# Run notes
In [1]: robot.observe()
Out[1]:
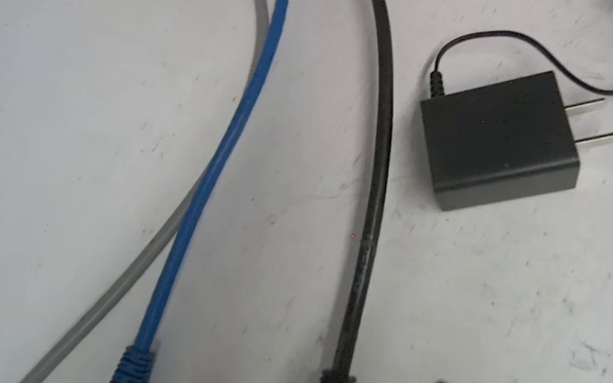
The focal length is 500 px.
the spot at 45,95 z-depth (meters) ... 0.299
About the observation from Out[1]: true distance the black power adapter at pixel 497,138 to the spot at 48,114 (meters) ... 0.243
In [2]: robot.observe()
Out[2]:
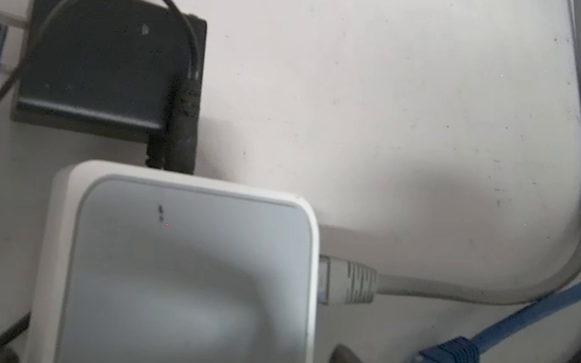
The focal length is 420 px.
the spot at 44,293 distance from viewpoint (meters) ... 0.082
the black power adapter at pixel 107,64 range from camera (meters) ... 0.096
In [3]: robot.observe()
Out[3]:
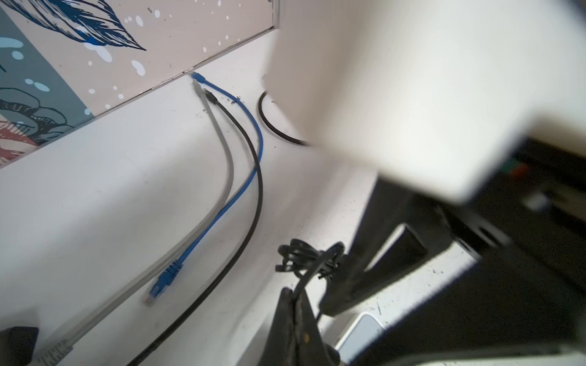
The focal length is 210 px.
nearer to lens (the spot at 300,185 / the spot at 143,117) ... spot at 300,185
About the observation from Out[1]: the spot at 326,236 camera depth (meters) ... 0.207
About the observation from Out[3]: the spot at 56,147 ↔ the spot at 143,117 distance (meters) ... 0.121
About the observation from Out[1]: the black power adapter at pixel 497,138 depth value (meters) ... 0.165
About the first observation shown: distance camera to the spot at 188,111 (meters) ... 0.255
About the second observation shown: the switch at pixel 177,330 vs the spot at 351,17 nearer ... switch at pixel 177,330
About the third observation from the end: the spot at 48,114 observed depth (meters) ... 0.292
